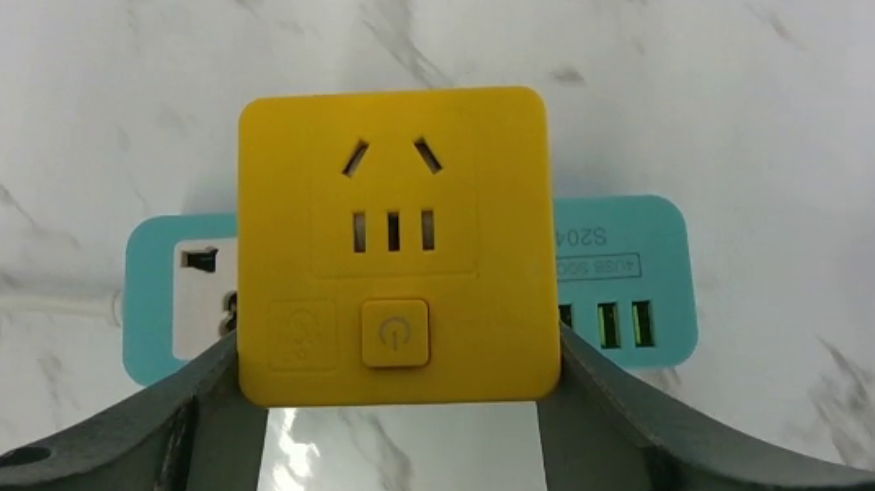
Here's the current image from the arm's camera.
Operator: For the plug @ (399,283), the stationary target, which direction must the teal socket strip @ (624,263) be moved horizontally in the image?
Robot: Left
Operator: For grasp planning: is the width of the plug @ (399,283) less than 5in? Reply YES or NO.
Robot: YES
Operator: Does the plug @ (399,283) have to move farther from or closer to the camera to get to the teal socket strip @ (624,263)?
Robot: Farther
